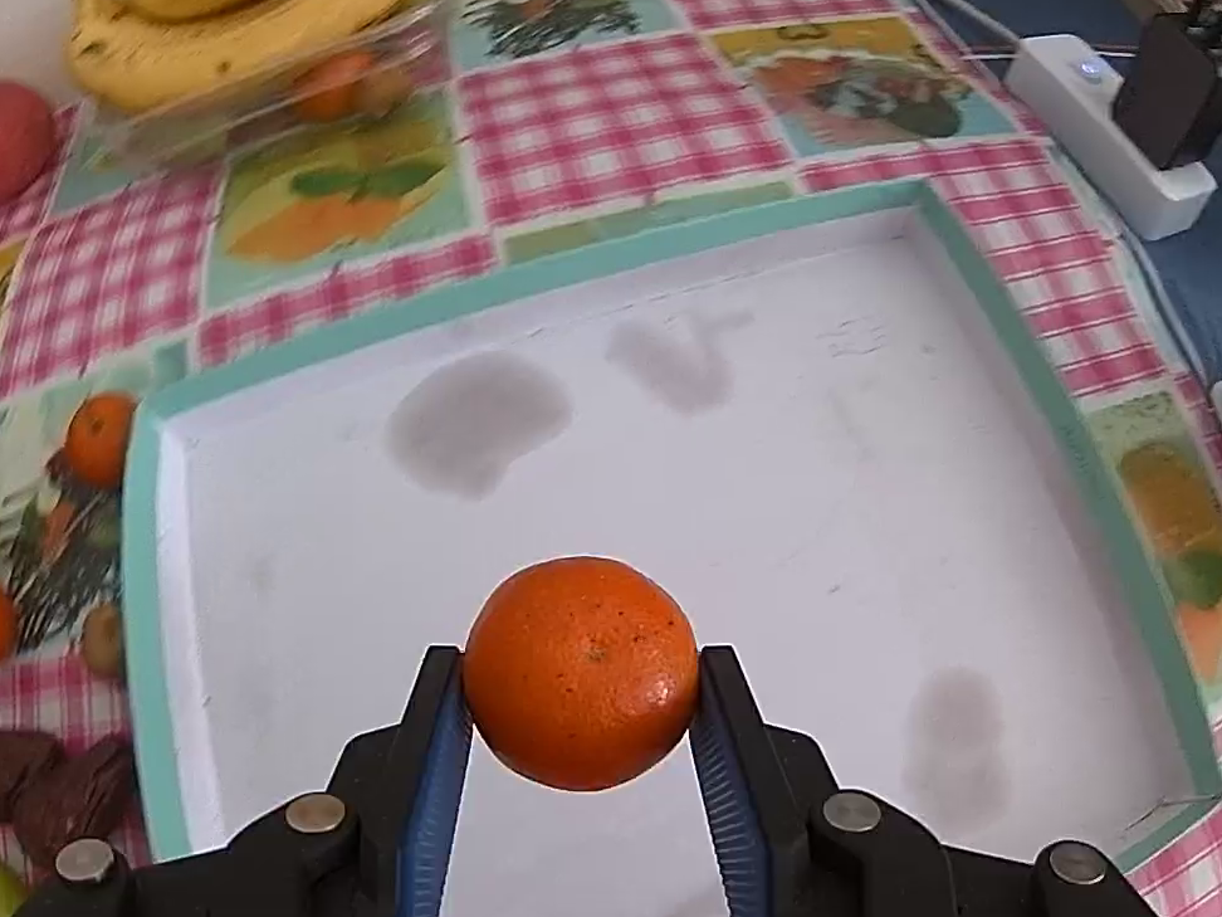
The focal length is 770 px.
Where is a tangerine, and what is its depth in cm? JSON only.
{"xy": [97, 432], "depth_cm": 24.3}
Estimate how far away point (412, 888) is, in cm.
7.2
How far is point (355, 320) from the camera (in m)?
0.244
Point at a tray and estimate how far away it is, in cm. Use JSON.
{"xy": [802, 409], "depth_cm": 24.4}
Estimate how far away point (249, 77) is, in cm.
27.6
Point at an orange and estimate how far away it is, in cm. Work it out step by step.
Position in the image: (578, 653)
Endpoints: (463, 674), (697, 674)
Size in the image = 697 - 463 = 234 px
True size ≈ 3.4 cm
Distance from the camera = focal length · true size / size in the image = 770 · 3.4 / 234 = 11.2 cm
